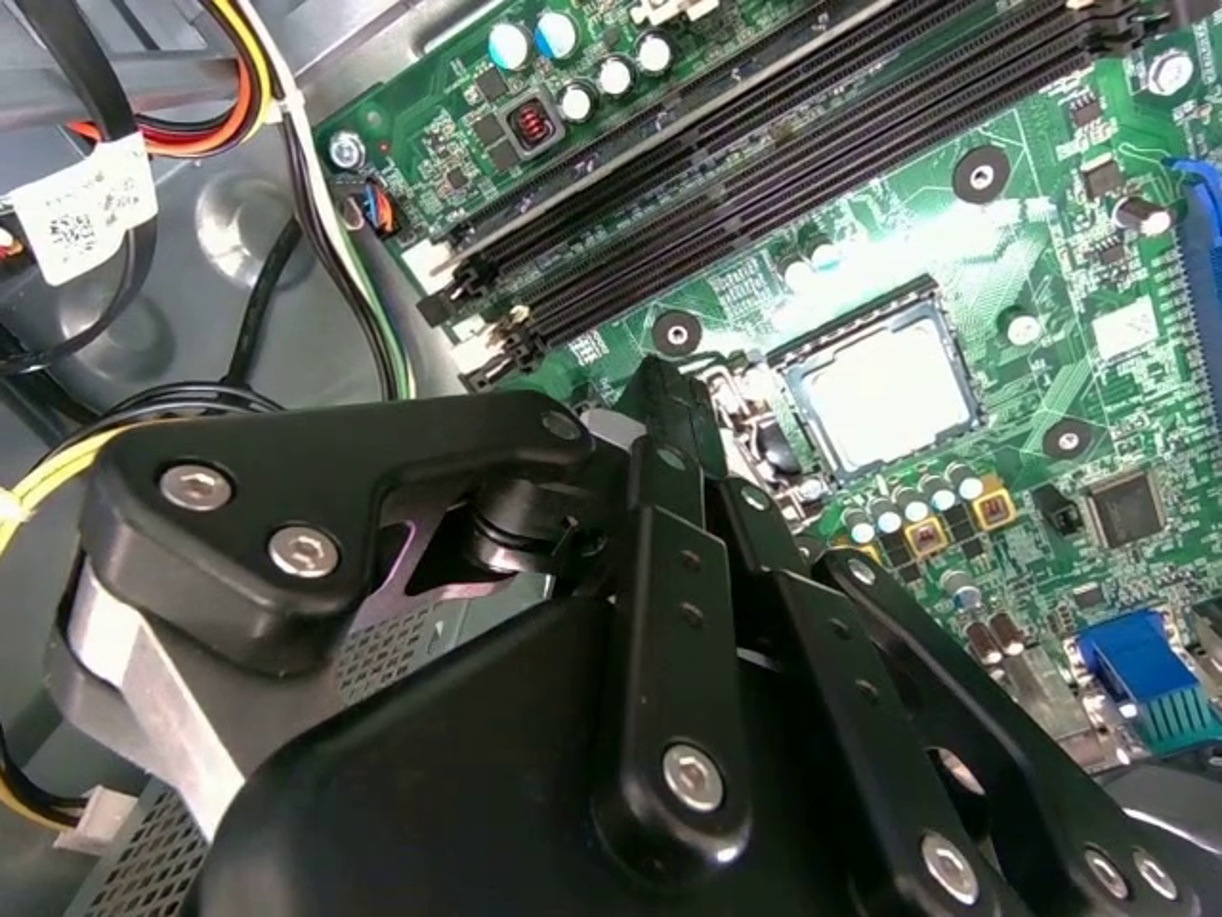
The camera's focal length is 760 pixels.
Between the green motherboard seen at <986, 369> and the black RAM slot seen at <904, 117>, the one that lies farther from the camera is the green motherboard.
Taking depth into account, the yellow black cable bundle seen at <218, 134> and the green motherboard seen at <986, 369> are 178 mm apart.
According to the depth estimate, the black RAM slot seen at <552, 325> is 178 mm from the camera.
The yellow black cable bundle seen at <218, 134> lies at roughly 141 mm from the camera.
